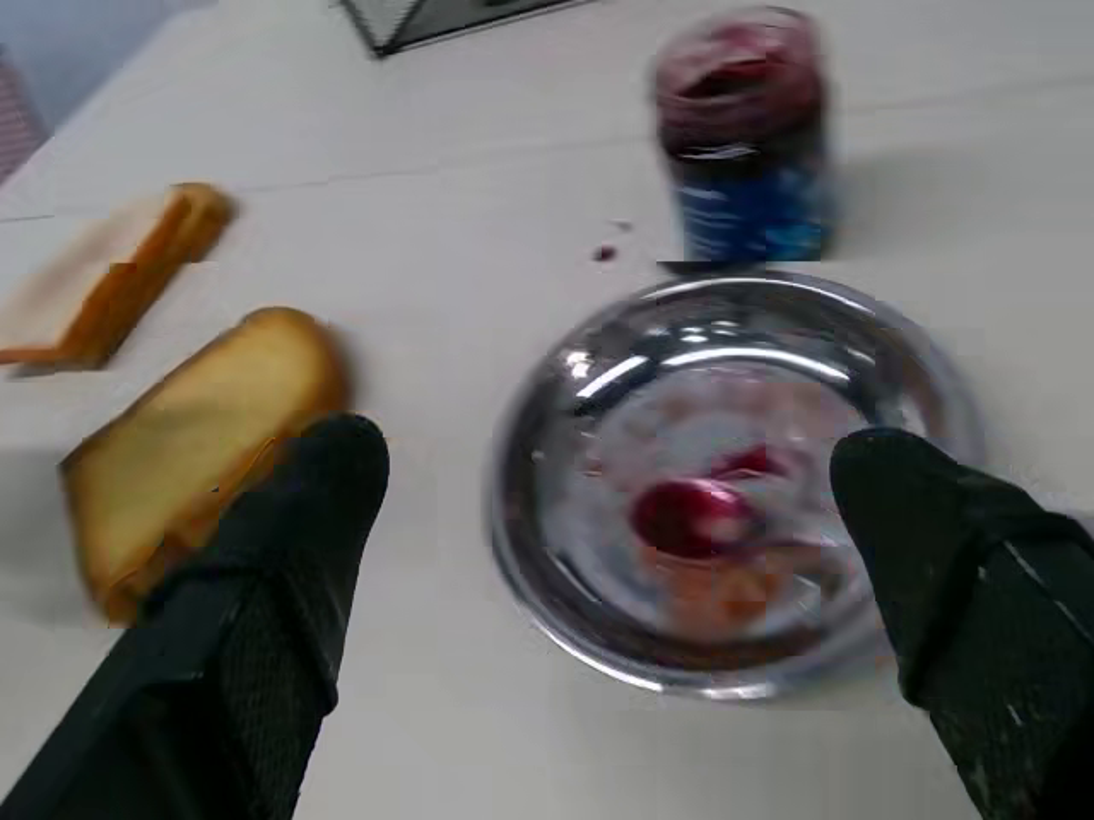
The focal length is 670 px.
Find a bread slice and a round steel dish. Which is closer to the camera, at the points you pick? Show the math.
Bread slice: pixel (149, 486), depth: about 30.6 cm
Round steel dish: pixel (807, 328), depth: about 22.7 cm
Comparison: 22.7 < 30.6
Answer: round steel dish
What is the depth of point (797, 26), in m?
0.23
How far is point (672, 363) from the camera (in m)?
0.25
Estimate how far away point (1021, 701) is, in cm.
6.3
